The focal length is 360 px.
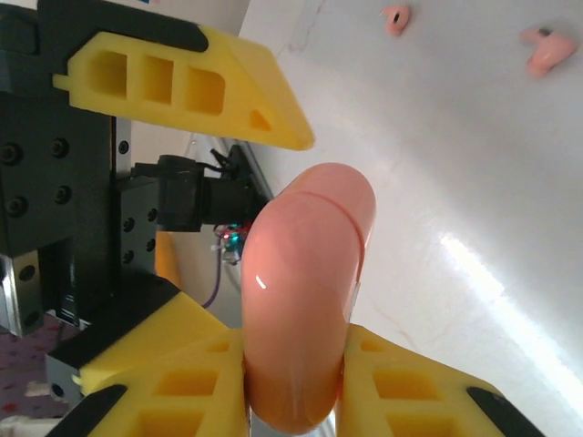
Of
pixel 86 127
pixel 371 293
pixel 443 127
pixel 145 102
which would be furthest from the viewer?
pixel 371 293

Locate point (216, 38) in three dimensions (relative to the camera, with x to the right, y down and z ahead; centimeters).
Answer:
(-1.8, -4.4, 8.6)

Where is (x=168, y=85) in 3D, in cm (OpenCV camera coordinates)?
(-3.2, -3.6, 9.5)

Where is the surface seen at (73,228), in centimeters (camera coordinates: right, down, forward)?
(-8.0, 0.4, 13.1)

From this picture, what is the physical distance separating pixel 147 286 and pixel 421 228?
0.19 metres

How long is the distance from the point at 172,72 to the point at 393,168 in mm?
221

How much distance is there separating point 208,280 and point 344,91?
1.345 feet

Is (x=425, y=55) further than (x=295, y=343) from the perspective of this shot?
Yes

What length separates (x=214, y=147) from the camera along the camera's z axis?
2.066ft

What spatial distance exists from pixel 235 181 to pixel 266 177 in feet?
0.14

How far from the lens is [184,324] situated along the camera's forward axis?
158mm

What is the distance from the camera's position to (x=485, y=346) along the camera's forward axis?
0.21 meters

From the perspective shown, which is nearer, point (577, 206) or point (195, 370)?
point (195, 370)

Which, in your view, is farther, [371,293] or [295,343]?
[371,293]

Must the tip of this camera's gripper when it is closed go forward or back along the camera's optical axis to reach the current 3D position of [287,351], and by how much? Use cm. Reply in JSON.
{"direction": "back", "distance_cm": 2.5}

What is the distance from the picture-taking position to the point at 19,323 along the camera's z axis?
126 millimetres

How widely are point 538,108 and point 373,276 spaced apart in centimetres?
16.2

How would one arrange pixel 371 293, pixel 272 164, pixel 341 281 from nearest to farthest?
pixel 341 281, pixel 371 293, pixel 272 164

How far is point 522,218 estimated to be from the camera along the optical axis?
0.658 ft

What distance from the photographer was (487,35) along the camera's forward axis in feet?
0.73

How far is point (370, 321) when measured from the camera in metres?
0.29

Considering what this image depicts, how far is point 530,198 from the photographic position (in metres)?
0.20

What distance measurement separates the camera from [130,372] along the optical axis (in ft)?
0.22

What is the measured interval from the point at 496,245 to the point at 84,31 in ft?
0.73

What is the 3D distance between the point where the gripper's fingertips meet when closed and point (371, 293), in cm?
21.4

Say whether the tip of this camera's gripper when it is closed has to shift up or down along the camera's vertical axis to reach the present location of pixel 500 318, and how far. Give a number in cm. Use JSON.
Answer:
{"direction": "down", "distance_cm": 2.5}

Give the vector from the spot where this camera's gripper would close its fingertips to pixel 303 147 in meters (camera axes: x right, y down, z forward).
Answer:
(0.003, -0.053, 0.005)
